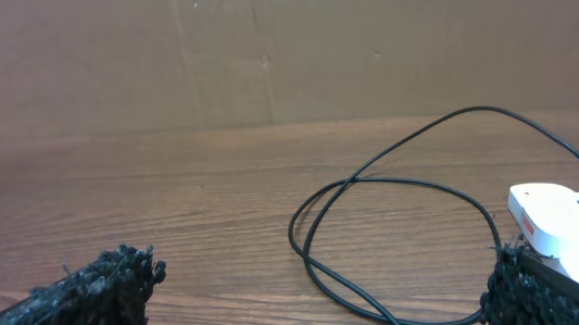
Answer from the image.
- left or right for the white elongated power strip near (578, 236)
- Right.
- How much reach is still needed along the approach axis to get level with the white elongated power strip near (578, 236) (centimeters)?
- 14.2 cm.
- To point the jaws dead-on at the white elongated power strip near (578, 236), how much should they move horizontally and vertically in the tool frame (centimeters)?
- 19.4 cm to the right, 11.1 cm down.
